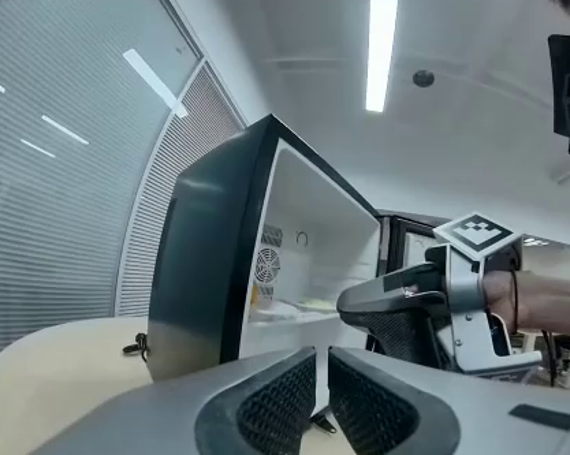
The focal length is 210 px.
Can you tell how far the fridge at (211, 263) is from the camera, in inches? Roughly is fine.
9 inches
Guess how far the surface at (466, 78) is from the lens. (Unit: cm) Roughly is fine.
163 centimetres
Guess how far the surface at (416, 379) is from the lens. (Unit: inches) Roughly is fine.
2 inches
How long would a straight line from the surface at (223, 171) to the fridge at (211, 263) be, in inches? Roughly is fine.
5 inches
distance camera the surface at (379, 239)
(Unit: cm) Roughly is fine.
48 centimetres
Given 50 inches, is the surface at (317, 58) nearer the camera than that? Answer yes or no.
No
